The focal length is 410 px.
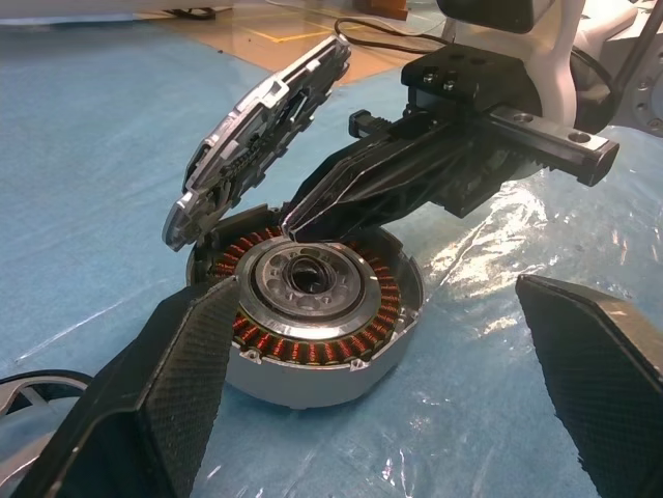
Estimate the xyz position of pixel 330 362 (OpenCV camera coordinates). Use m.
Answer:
(-0.001, 0.037, 0.137)

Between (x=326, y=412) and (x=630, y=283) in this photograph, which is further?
(x=630, y=283)

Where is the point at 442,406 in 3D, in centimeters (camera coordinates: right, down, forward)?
(4.5, 6.4, 16.7)

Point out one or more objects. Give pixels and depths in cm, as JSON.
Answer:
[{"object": "lid", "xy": [259, 125], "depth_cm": 13.0}, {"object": "motor housing", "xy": [312, 310], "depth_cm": 15.1}]

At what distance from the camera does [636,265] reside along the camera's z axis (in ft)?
0.905

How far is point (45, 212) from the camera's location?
8.68 inches

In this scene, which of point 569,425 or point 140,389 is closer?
point 140,389

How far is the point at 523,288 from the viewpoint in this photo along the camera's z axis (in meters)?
0.098

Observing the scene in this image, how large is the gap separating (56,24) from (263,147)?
517mm

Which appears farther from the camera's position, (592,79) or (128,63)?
(128,63)

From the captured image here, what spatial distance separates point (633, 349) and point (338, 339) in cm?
9.3

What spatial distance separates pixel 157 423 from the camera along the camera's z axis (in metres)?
0.061

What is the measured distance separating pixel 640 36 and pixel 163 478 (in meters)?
0.227

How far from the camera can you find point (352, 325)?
150mm

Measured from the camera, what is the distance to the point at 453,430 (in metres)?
0.159

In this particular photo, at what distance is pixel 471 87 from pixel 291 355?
110 mm

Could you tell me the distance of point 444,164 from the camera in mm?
144

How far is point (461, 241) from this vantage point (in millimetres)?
258
